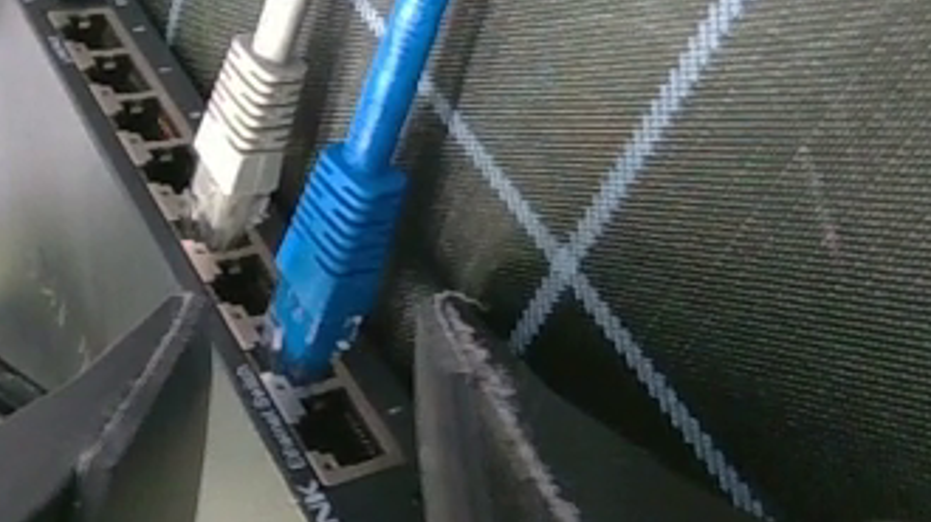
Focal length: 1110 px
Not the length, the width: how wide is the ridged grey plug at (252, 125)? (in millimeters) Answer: about 14 millimeters
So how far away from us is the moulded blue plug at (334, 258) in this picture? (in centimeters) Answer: about 14.8 centimeters
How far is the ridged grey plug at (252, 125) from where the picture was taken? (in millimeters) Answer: about 161 millimeters
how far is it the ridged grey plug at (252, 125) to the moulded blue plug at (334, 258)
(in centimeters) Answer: about 2.5 centimeters
